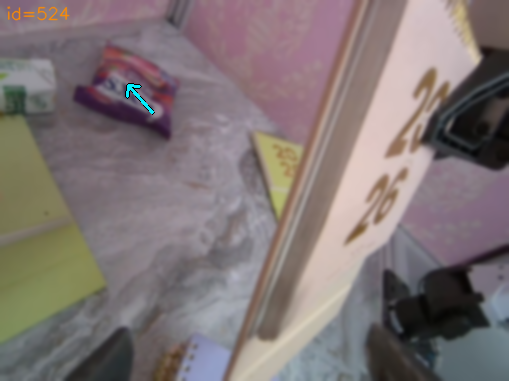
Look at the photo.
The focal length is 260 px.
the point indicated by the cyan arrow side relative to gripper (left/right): left
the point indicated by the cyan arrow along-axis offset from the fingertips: 13.3in
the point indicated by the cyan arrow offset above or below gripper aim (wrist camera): 1.9in up
